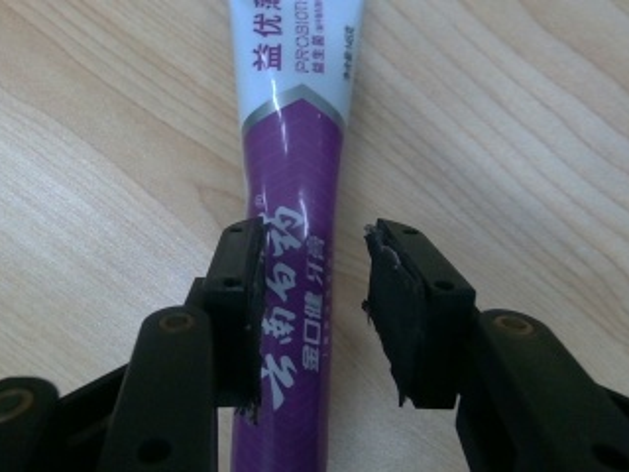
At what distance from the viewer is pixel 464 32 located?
143 mm

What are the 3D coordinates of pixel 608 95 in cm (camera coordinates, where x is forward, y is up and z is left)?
(14.9, 4.7, -9.7)

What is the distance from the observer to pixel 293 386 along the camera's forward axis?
0.373 feet

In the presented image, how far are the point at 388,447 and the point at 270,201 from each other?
0.10 m

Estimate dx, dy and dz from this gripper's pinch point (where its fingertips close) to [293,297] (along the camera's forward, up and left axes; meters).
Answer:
(0.001, -0.010, 0.004)

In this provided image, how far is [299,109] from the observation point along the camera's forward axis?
11.6 centimetres

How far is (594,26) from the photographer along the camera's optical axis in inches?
5.81

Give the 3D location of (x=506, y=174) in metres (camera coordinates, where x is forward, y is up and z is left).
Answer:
(0.148, 0.021, -0.063)

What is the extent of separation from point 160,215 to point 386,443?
4.30 inches

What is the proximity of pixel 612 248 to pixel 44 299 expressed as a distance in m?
0.19

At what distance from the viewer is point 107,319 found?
0.14 metres

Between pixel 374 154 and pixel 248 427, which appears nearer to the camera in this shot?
pixel 248 427

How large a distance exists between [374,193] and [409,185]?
12 millimetres

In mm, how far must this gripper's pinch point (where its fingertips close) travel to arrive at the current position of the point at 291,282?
8

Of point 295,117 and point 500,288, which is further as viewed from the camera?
point 500,288

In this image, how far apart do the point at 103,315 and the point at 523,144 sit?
15.1 cm

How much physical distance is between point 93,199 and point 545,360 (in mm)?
131

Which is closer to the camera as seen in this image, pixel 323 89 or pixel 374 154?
pixel 323 89

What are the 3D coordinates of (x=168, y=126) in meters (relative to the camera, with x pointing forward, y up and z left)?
(0.136, 0.036, 0.048)

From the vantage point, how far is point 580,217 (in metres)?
0.15

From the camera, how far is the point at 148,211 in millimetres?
137

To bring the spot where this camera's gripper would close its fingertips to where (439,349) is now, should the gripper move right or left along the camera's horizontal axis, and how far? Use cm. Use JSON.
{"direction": "right", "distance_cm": 2.3}

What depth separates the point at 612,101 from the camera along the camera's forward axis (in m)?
0.15

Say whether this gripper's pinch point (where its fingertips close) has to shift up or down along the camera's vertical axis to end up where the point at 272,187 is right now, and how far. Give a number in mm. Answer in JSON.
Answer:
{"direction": "up", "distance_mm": 19}

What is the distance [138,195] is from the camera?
0.447ft
